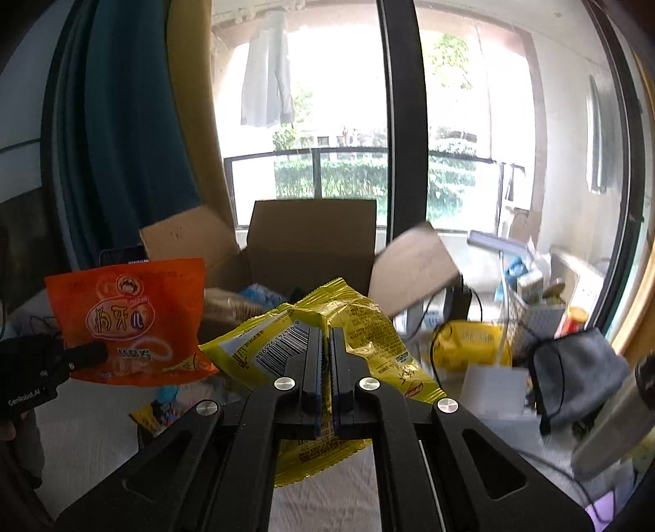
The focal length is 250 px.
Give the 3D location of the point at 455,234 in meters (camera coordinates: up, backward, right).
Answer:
(0.274, -1.825, 1.063)

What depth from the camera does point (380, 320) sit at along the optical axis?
0.139 m

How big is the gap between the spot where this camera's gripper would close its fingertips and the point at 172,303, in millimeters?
127

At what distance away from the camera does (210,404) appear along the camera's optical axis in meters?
0.066

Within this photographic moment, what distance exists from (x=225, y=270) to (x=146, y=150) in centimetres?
29.7

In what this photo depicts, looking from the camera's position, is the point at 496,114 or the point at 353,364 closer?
the point at 353,364

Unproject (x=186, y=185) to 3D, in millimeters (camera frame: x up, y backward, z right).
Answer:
(151, -395, -250)

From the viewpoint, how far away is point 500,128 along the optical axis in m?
1.441

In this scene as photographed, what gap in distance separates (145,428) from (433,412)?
13.40 inches

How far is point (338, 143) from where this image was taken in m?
1.698

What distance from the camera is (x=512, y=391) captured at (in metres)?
0.203

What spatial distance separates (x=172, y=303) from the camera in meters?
0.171

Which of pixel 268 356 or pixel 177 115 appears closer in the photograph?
pixel 268 356

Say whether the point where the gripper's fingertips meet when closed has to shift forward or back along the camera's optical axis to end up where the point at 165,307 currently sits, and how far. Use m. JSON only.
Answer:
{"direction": "forward", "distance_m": 0.040}

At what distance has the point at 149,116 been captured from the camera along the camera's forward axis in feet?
1.046

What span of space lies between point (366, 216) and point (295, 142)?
155.5 cm

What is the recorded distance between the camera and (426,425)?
6.3cm

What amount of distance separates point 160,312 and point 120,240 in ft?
1.535

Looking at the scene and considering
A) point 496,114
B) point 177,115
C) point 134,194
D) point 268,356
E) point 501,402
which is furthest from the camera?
point 496,114

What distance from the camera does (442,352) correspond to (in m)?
0.307

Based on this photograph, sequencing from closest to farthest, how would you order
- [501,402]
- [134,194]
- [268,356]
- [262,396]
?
1. [262,396]
2. [268,356]
3. [501,402]
4. [134,194]

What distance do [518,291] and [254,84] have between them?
1.425 metres

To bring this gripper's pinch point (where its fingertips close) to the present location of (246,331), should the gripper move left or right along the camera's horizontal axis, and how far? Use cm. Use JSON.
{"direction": "left", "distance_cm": 4.4}

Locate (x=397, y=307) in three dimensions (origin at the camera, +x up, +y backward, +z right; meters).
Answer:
(-0.039, -0.245, 0.074)

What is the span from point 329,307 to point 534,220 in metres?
2.211

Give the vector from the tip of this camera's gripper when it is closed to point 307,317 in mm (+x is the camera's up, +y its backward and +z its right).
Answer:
(10, -2, -10)

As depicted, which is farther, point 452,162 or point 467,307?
point 452,162
